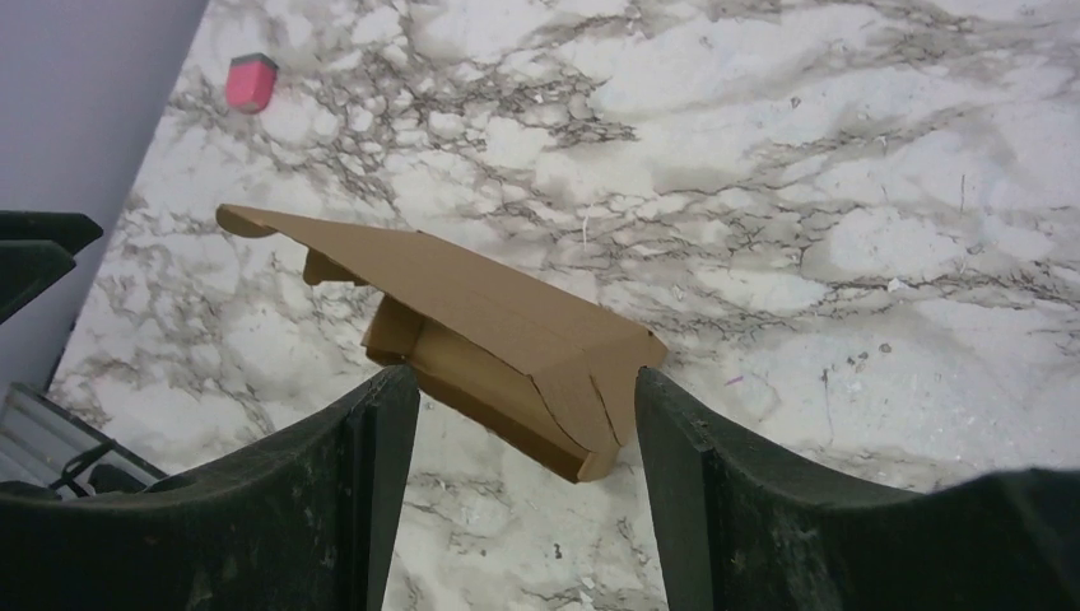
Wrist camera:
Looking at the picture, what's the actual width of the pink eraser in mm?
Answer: ~49 millimeters.
